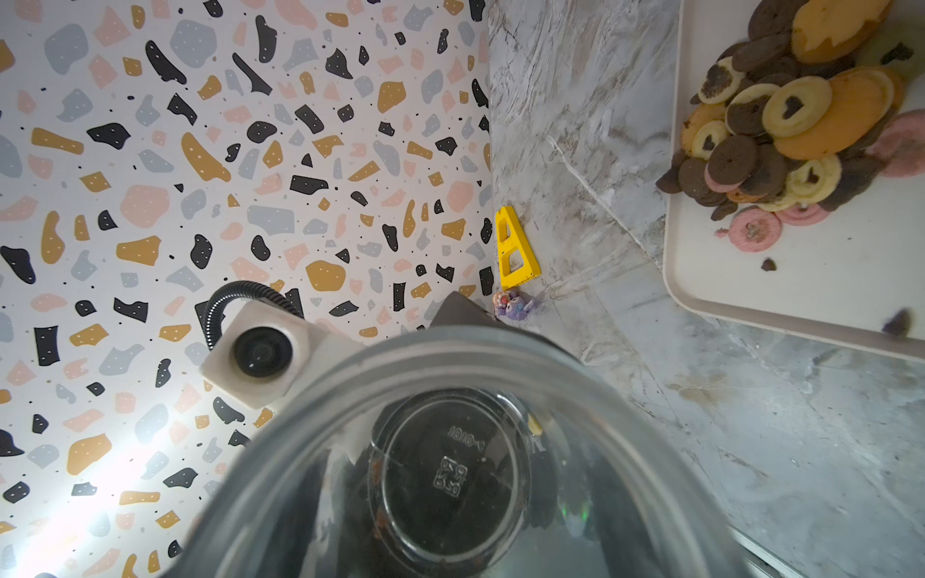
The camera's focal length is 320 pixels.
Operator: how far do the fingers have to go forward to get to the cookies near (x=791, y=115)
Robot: Roughly 6.3 in.
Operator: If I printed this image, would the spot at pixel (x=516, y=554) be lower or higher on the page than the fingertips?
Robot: In the image, the spot at pixel (x=516, y=554) appears lower than the fingertips.
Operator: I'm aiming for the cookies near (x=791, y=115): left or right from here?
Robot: Going by the photo, right.
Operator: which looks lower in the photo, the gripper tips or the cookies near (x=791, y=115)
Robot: In the photo, the gripper tips appear lower than the cookies near (x=791, y=115).
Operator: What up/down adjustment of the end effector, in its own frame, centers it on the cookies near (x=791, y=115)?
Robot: 3.4 in up relative to the gripper axis.
